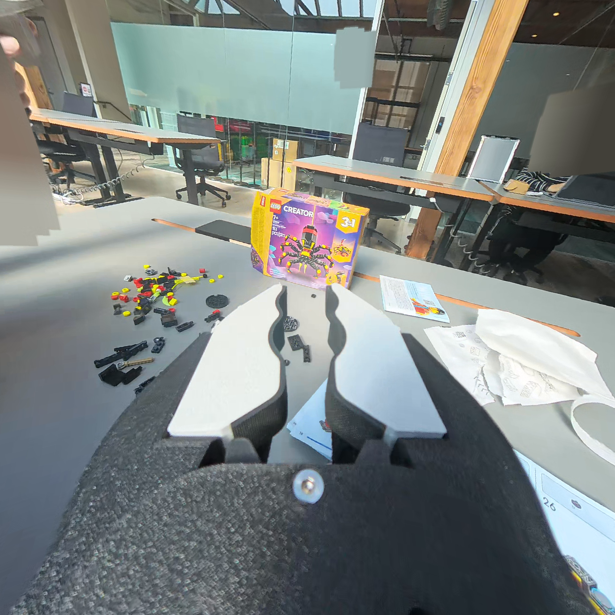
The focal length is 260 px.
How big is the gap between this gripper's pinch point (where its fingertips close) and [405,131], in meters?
2.73

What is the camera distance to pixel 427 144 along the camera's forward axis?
3.20 m

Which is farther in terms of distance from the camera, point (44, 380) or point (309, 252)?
point (309, 252)

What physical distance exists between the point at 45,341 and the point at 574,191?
2.35 meters

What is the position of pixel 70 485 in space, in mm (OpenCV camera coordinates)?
(-173, 130, 189)

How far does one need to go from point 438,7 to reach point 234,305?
4.31 meters

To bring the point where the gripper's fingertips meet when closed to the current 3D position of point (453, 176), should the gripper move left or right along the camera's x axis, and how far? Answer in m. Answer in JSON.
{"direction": "right", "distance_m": 1.179}

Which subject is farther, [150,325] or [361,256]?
[361,256]

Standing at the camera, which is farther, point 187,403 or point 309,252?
point 309,252

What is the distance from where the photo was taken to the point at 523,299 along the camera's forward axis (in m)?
0.52

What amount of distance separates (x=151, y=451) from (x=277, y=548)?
3.5cm

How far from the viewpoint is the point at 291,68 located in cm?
325.1

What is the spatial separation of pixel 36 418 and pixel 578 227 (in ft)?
6.96

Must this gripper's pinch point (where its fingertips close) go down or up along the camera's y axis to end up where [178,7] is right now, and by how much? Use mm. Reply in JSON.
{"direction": "up", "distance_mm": 3951}

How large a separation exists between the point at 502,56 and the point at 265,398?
2665 mm

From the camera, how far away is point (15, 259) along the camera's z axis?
42.0 cm

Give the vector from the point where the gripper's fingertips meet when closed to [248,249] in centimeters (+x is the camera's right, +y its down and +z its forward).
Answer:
(-12.8, -11.6, 41.8)

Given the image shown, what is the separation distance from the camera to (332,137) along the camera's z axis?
3563 mm

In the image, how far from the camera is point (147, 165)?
4.78 m

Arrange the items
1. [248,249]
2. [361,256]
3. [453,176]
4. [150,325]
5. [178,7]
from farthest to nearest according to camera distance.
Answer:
[178,7], [453,176], [361,256], [248,249], [150,325]

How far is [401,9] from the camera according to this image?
281.8cm

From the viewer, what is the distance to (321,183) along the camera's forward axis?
68.24 inches

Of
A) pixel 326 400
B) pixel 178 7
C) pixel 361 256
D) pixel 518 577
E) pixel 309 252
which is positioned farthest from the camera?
pixel 178 7

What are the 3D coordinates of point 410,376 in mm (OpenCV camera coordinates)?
(31, 21, 77)

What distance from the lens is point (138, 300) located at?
369 millimetres

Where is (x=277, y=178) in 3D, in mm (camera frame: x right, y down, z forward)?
(-501, -2140, 4272)

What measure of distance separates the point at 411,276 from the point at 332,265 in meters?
0.22
